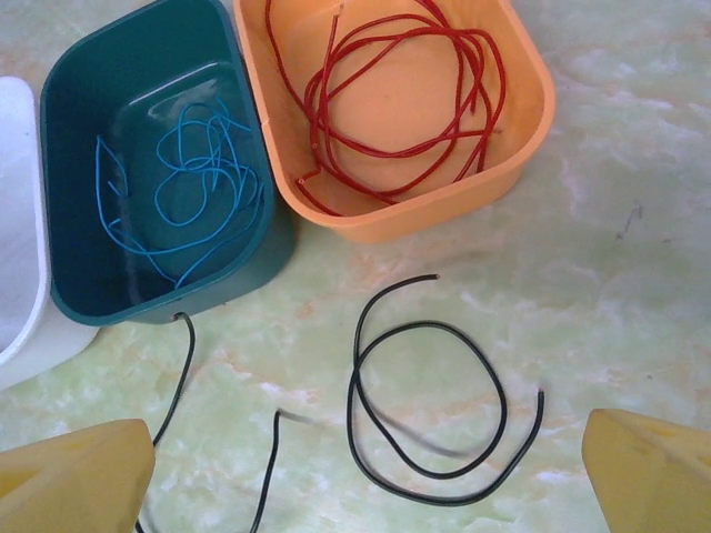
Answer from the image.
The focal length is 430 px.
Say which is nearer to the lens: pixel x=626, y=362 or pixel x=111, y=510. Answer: Pixel x=111, y=510
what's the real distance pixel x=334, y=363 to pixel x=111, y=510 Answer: 21 cm
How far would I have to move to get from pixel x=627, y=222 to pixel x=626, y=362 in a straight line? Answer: 9 cm
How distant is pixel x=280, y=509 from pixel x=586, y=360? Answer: 20 cm
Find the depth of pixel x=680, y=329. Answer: 24 cm
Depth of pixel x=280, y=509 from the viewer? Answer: 27 cm
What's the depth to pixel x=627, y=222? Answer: 26 cm
